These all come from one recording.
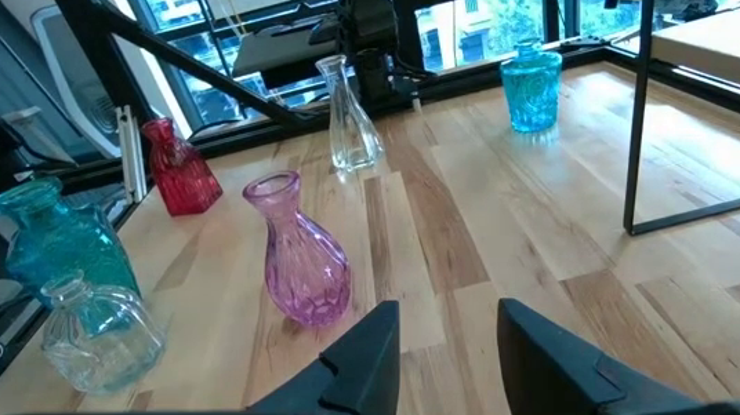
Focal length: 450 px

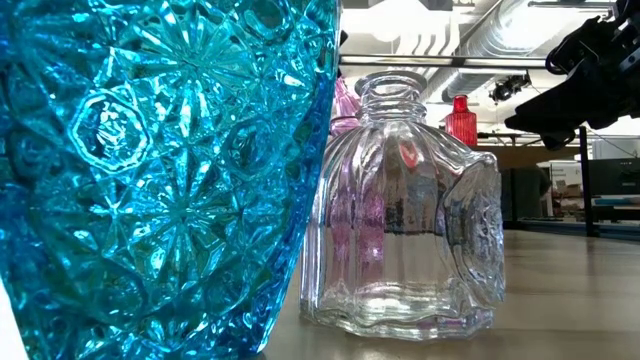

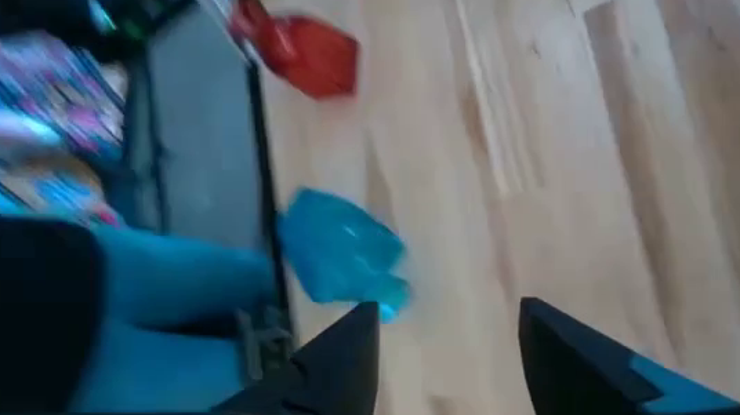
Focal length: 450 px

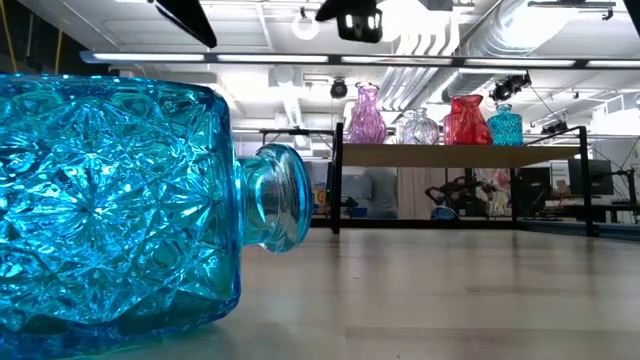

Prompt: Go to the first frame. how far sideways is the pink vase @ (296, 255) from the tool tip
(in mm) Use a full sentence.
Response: Compared with the fingertips, the pink vase @ (296, 255) sits off to the side by 86 mm left.

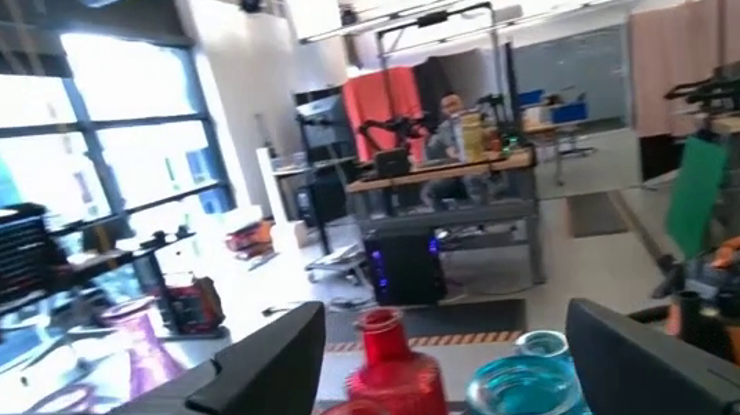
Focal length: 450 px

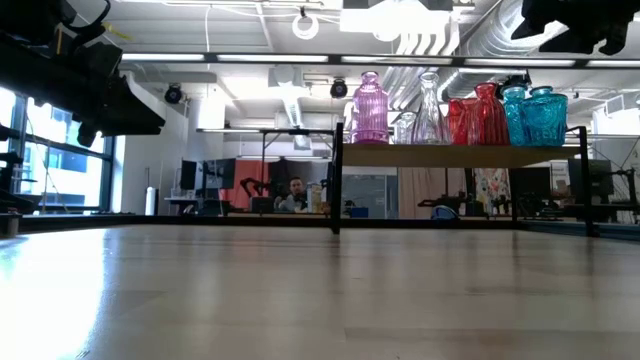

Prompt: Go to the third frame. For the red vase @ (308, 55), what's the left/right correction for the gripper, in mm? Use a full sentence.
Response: The side offset from the fingertips to the red vase @ (308, 55) works out to 95 mm left.

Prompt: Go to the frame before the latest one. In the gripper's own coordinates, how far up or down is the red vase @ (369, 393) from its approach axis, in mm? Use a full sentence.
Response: The TCP, moving up or down in the tool frame to center on the red vase @ (369, 393), needs to go 110 mm down.

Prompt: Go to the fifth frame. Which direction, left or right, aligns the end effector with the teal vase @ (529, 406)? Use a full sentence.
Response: To grasp the teal vase @ (529, 406), the jaws have to slide right.

